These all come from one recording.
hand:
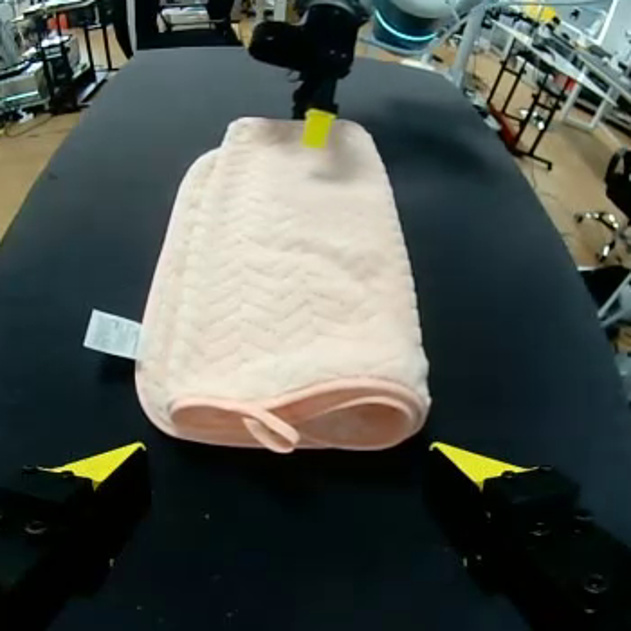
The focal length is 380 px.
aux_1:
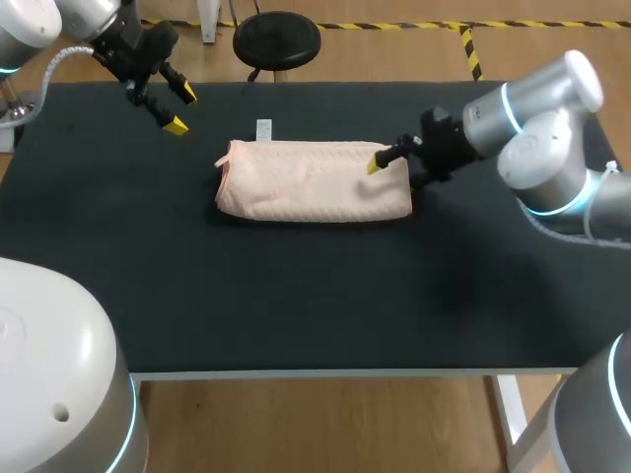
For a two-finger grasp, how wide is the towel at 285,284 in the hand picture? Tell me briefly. 0.213 meters, roughly.
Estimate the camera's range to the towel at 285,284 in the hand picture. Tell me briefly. Maybe 0.271 meters.
